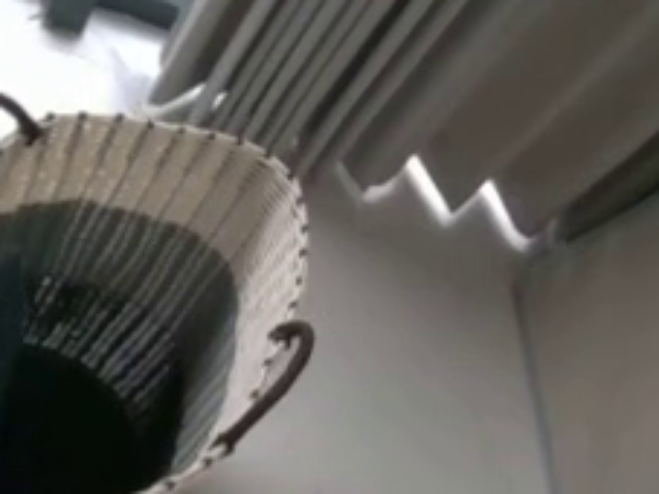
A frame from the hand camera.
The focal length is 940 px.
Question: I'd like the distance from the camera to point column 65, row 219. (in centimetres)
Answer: 101

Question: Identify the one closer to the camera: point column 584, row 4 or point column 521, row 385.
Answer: point column 584, row 4

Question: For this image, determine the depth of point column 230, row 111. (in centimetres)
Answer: 144

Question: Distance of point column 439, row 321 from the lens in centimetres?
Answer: 156

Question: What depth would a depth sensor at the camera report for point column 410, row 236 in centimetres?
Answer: 162

